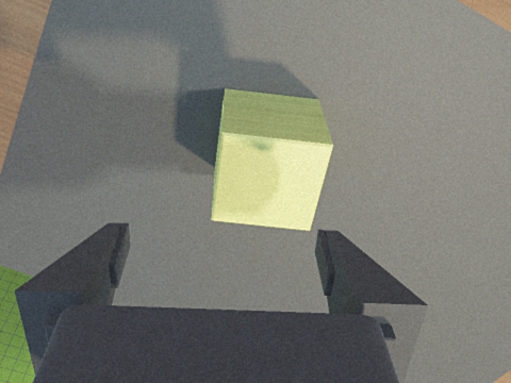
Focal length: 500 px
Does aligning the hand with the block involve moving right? Yes
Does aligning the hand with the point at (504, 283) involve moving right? Yes
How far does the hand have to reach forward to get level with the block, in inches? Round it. Around 2 inches
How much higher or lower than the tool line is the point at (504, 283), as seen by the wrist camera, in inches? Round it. Down by 4 inches
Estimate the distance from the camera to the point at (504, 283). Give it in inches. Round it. Around 14 inches
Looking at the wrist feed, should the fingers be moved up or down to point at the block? Up
